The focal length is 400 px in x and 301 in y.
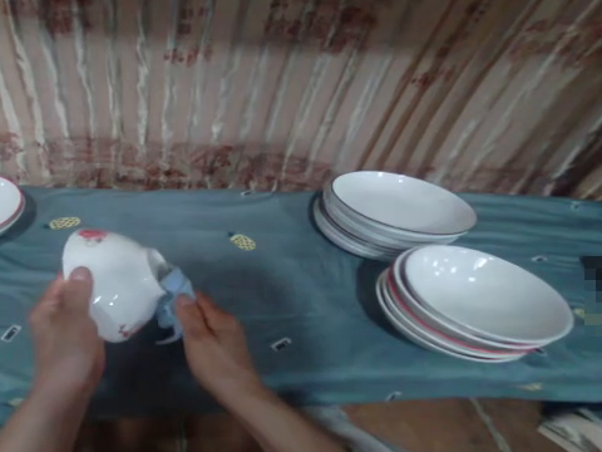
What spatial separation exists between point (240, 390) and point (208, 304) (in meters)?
0.092

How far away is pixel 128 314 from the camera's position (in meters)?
0.324

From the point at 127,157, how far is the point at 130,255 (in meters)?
0.832

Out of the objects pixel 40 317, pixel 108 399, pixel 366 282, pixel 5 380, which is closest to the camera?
pixel 40 317

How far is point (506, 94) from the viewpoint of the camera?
45.90 inches

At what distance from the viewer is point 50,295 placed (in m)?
0.274

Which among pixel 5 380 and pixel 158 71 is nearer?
pixel 5 380

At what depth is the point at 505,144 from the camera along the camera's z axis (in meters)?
1.273

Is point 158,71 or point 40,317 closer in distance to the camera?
point 40,317

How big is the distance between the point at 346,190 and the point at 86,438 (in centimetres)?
68.5

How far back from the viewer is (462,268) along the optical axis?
485 millimetres

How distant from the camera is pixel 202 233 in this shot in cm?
53.9

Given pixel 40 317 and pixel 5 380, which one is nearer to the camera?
pixel 40 317

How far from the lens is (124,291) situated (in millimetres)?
320

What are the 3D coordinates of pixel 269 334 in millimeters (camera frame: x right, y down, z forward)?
(-38, 156, 448)

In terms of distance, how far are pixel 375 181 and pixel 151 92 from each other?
25.65 inches

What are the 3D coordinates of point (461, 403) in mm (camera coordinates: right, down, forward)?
(315, 496, 995)

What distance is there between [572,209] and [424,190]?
1.238ft

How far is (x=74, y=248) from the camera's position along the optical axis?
1.022ft

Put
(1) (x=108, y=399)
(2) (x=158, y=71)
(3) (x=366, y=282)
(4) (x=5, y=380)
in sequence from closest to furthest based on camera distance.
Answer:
(4) (x=5, y=380) < (3) (x=366, y=282) < (1) (x=108, y=399) < (2) (x=158, y=71)

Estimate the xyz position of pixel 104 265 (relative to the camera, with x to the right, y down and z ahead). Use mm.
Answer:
(-166, 45, 312)

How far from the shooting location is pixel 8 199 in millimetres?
425

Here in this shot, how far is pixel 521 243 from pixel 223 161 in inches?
27.78
